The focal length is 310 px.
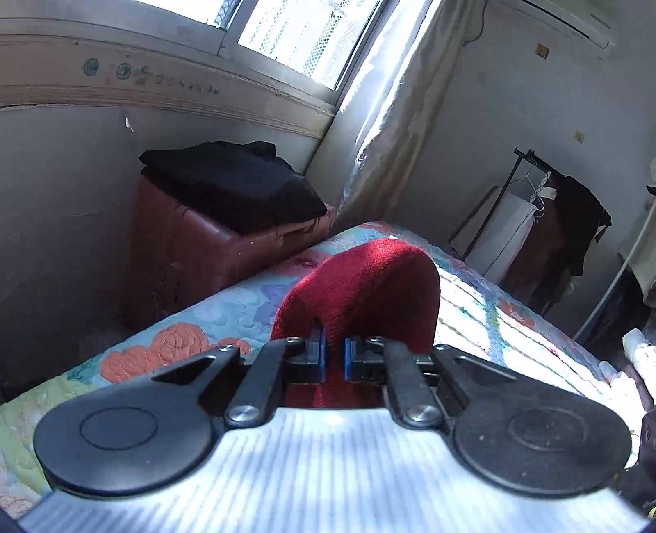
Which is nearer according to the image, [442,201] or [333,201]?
[333,201]

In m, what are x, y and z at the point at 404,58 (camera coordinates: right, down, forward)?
(0.238, -0.637, 0.831)

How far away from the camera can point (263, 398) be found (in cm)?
6.7

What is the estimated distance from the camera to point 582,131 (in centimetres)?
113.8

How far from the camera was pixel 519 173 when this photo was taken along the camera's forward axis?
3.928 feet

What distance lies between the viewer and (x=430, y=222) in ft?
4.997

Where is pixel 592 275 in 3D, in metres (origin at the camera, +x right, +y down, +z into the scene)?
(1.290, 0.109, 1.105)

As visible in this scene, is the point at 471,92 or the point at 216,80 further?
the point at 471,92

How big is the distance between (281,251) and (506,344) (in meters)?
0.586

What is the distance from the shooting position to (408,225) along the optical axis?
1545mm

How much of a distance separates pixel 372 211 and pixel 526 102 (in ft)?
3.511

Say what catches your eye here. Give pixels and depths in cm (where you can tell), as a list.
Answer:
- clothes rack (545, 213): 108.5 cm
- window (303, 37)
- pale curtain (390, 122): 90.1 cm
- reddish-brown chest (197, 262): 44.9 cm

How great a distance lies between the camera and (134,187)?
52.0 cm

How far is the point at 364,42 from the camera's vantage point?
1.015 metres

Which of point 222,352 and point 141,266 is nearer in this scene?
point 222,352

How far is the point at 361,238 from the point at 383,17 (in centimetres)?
93.4

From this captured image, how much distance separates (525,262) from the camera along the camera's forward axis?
1171 mm

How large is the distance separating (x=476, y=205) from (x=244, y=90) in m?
1.234
